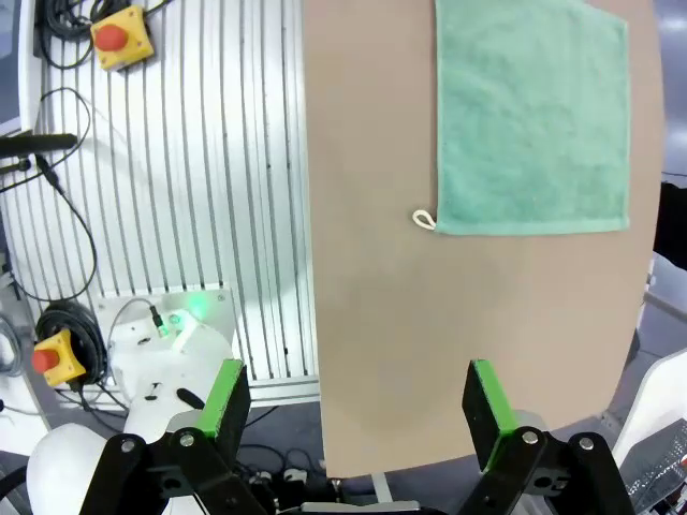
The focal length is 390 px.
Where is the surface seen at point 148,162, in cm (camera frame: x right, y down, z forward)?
(-29.3, -15.3, 51.4)

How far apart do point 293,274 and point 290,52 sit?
1.108 ft

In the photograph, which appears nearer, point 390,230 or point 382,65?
point 382,65

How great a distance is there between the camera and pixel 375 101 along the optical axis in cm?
40.7

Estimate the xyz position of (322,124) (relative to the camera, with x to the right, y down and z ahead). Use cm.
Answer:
(-2.5, -15.4, 40.7)

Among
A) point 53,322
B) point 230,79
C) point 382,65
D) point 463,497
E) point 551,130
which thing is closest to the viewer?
point 382,65

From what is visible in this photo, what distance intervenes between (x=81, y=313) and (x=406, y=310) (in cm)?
53.7

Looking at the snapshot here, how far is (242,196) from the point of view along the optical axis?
55.3 cm

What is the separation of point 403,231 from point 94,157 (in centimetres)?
47.4

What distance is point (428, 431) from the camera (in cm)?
56.8

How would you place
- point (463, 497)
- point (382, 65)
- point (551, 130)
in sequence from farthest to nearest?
point (463, 497) → point (551, 130) → point (382, 65)

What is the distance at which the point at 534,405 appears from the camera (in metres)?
0.593

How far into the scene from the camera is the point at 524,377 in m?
0.567

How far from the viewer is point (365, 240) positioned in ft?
1.495

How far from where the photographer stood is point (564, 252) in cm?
50.6

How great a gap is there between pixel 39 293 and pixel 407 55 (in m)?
0.700

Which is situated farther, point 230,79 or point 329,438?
point 329,438

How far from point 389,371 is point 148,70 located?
560 mm

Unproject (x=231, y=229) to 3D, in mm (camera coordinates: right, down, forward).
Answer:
(-171, -54, 564)

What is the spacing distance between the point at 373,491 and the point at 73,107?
200.6 cm

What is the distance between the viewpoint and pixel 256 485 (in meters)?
1.516

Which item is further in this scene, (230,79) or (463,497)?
(463,497)

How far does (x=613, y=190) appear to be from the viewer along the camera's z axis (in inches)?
19.26
